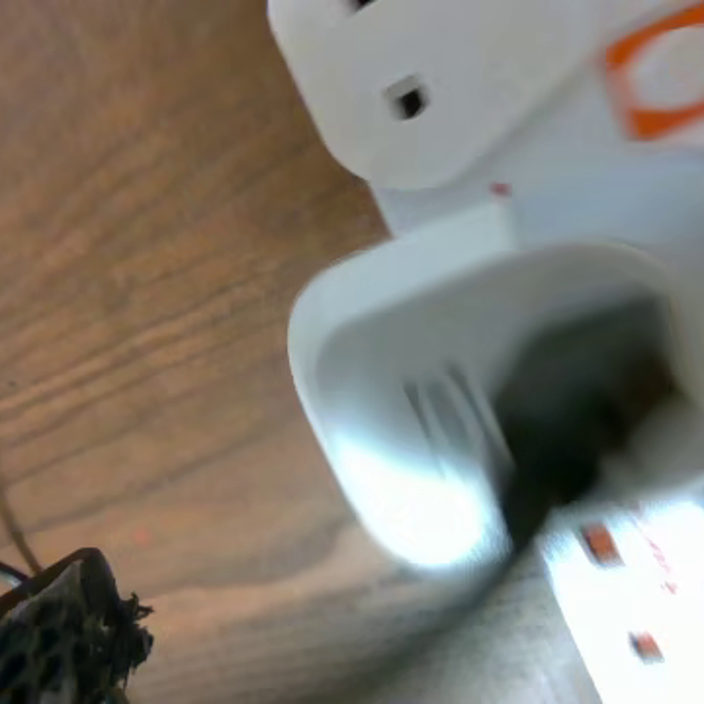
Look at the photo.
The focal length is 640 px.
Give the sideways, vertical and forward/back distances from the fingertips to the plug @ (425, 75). right by 0.2 centimeters; up by 6.9 centimeters; forward by 4.0 centimeters
